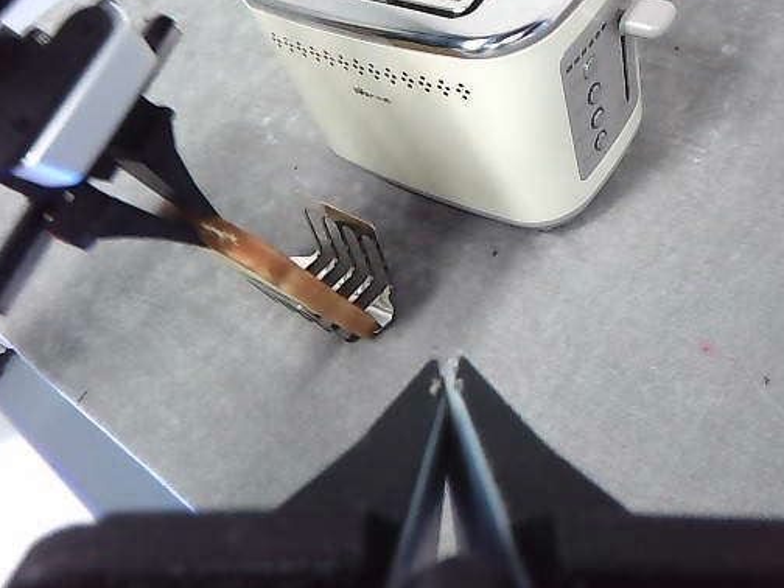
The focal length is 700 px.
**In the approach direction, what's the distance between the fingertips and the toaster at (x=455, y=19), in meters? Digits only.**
0.292

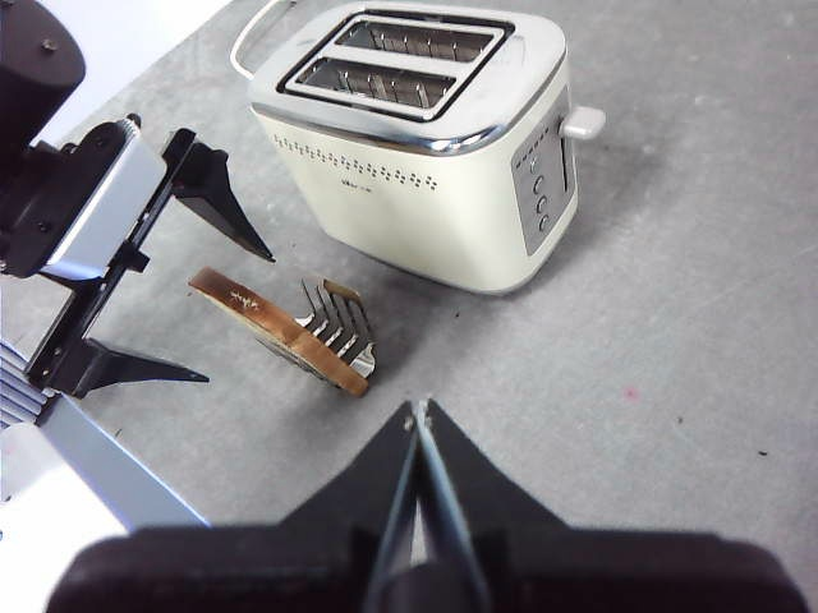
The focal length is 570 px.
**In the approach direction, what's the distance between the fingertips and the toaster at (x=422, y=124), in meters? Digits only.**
0.293

